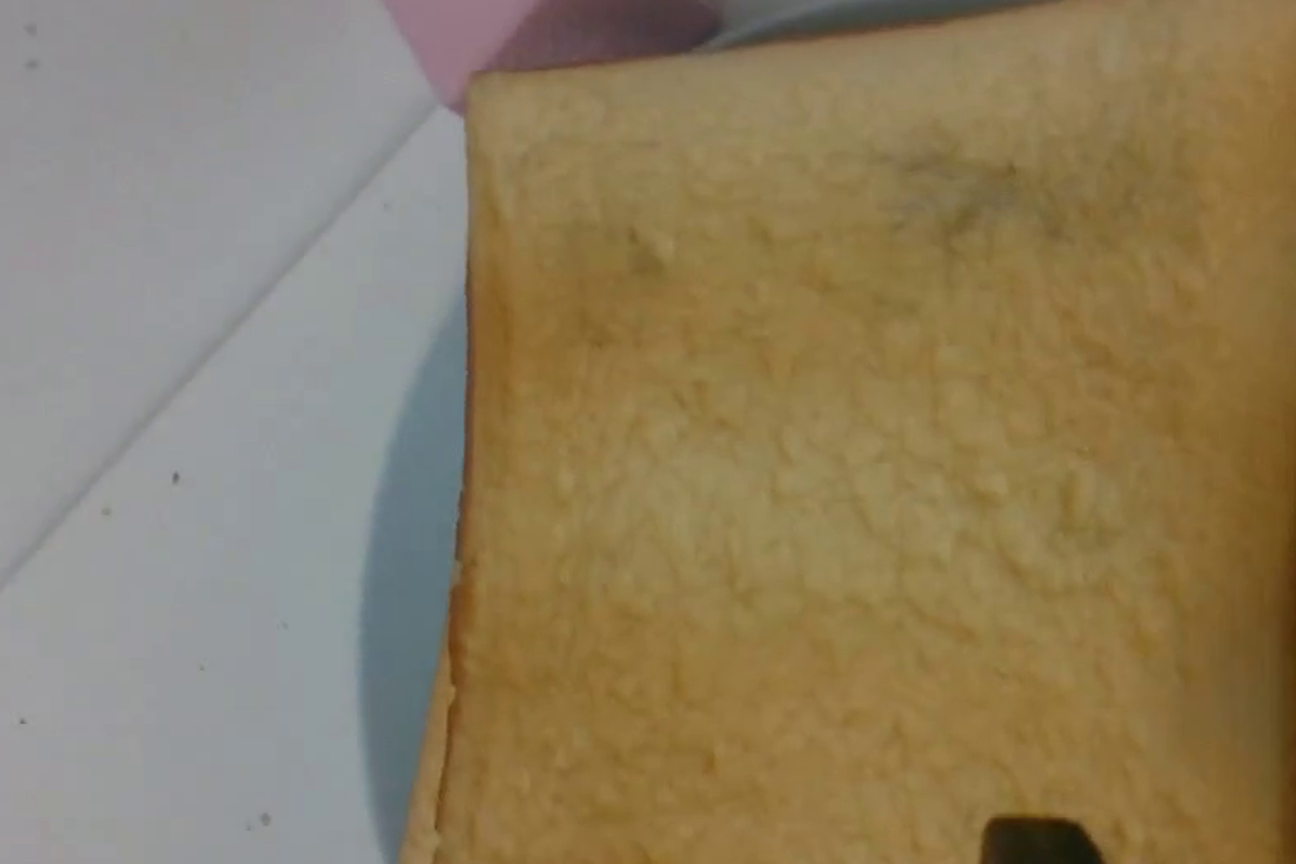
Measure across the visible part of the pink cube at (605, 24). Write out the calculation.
Actual size: about 5.2 cm
Endpoints: (396, 24), (719, 24)
Size in pixels = 719 - 396 = 323 px
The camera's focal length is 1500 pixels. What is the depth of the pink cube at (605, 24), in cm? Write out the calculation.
Depth = focal length * actual size / size in pixels = 1500 * 5.2 / 323 = 24.1 cm
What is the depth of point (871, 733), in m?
0.190
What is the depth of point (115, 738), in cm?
32.0
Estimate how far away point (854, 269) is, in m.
0.194
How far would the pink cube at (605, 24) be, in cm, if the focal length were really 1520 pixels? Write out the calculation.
Depth = focal length * actual size / size in pixels = 1520 * 5.2 / 323 = 24.5 cm
